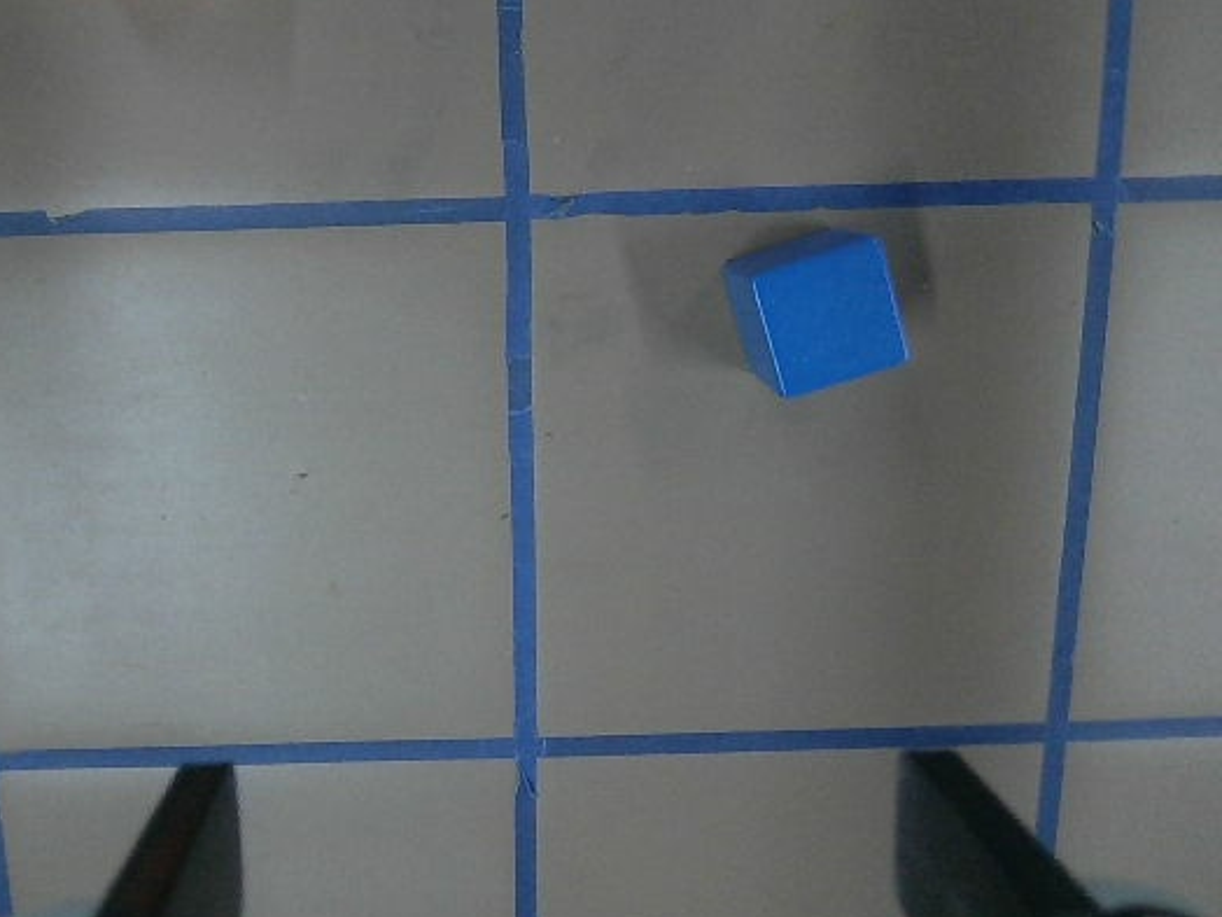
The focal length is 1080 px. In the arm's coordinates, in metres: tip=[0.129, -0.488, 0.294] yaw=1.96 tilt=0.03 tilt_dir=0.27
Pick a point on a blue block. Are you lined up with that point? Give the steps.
Blue block: pixel (815, 297)
Going straight down, the gripper lands at: (513, 428)
Offset right in the picture ≈ 0.109 m
Offset up in the picture ≈ 0.055 m
Picture right, in the arm's axes = (cos(yaw), sin(yaw)) = (cos(1.96), sin(1.96)) = (-0.379, 0.925)
Picture up, in the arm's axes = (-sin(yaw), cos(yaw)) = (-0.925, -0.379)
Move = offset right * picture right + offset up * picture up = 0.109 * (-0.379, 0.925) + 0.055 * (-0.925, -0.379) = (-0.092, 0.080) m
Goal = tip + move = (0.129, -0.488) + (-0.092, 0.080) = (0.037, -0.408) m
Length of the move = sqrt((-0.092)^2 + 0.080^2) = 0.122 m
Lined up (within 0.02 m)? 0.122 >= 0.02, so no
